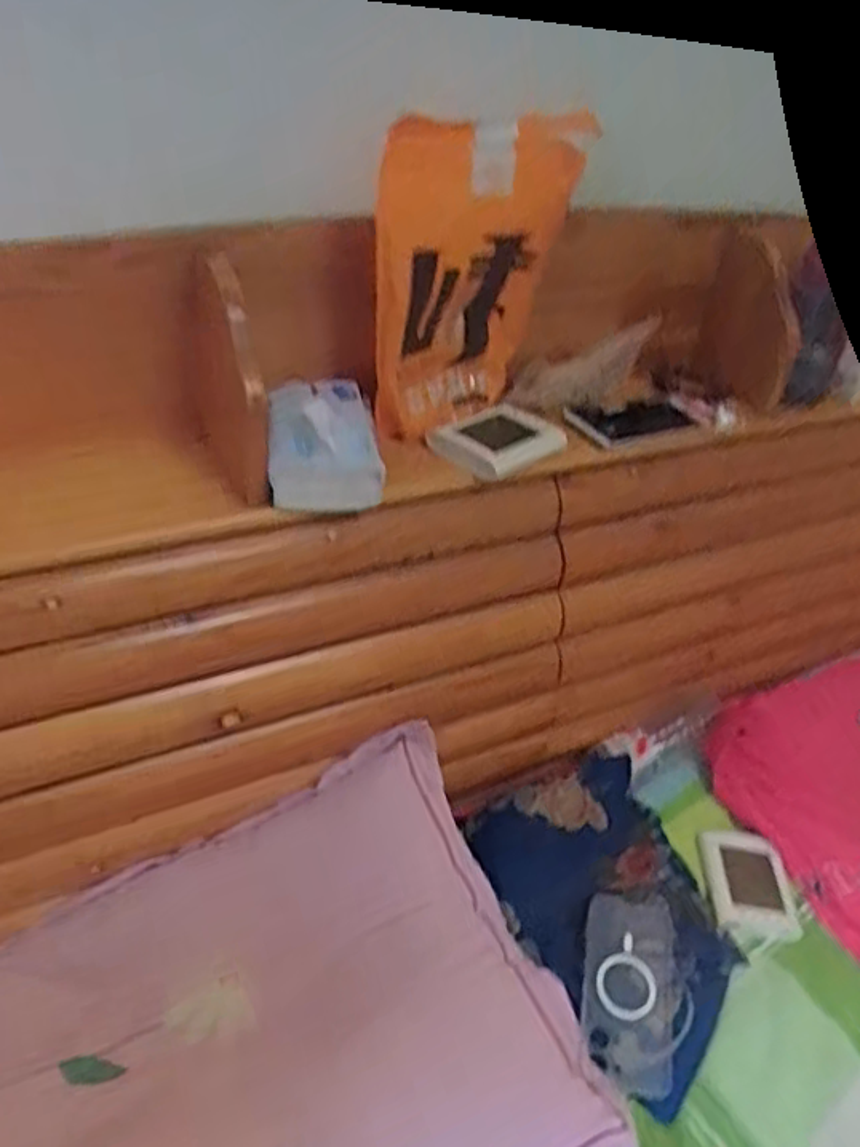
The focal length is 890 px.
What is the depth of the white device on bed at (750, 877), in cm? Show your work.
Edge pixels: (745, 831), (745, 937)
Physical span ~ 11.4 cm
Span in the image = 937 - 831 = 106 px
Depth = focal length * physical span / span in the image = 890 * 11.4 / 106 = 95.7 cm
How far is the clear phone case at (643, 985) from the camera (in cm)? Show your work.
Edge pixels: (651, 892), (651, 1102)
Physical span ~ 19.6 cm
Span in the image = 1102 - 892 = 210 px
Depth = focal length * physical span / span in the image = 890 * 19.6 / 210 = 83.1 cm
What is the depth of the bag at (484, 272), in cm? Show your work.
Edge pixels: (413, 114), (413, 441)
Physical span ~ 30.5 cm
Span in the image = 441 - 114 = 327 px
Depth = focal length * physical span / span in the image = 890 * 30.5 / 327 = 83.0 cm
